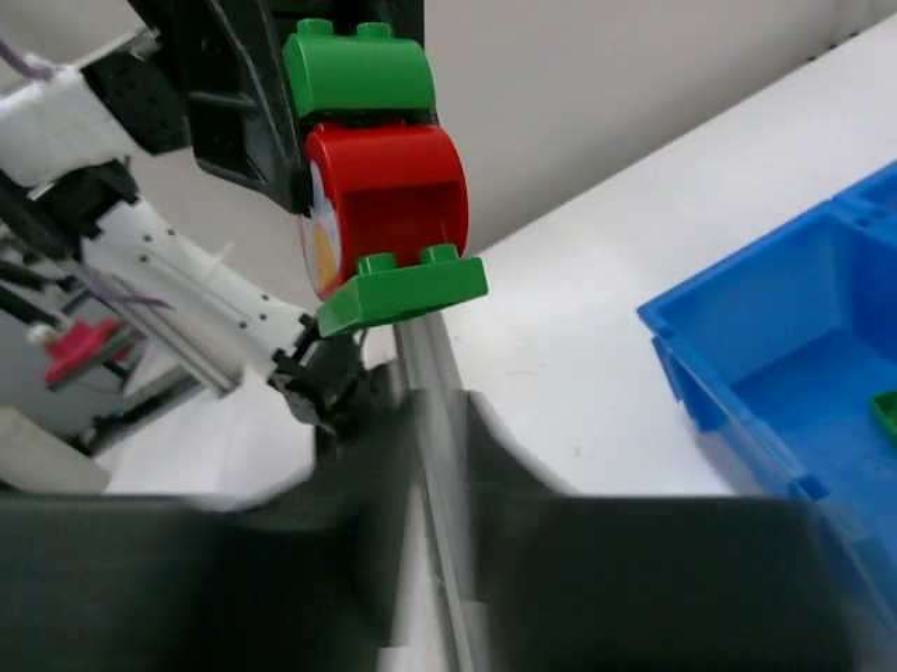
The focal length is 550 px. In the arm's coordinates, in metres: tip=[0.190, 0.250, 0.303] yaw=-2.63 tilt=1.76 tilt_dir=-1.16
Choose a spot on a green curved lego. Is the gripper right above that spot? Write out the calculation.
Green curved lego: pixel (366, 70)
Going straight down, the gripper lands at: (439, 402)
Error right in the picture ≈ 0.019 m (measured in the arm's xy plane; from this camera angle, the point appears left of the landing spot)
Error up in the picture ≈ 0.038 m
Picture right, in the arm's axes = (cos(yaw), sin(yaw)) = (cos(-2.63), sin(-2.63)) = (-0.872, -0.490)
Picture up, in the arm's axes = (-sin(yaw), cos(yaw)) = (0.490, -0.872)
Move = error right · picture right + error up · picture up = 0.019 · (-0.872, -0.490) + 0.038 · (0.490, -0.872) = (0.002, -0.042) m
Target = tip + move = (0.190, 0.250) + (0.002, -0.042) = (0.192, 0.208) m
Length of the move = √(0.002² + (-0.042)²) = 0.042 m
Lined up (within 0.02 m)? 0.042 ≥ 0.02, so no
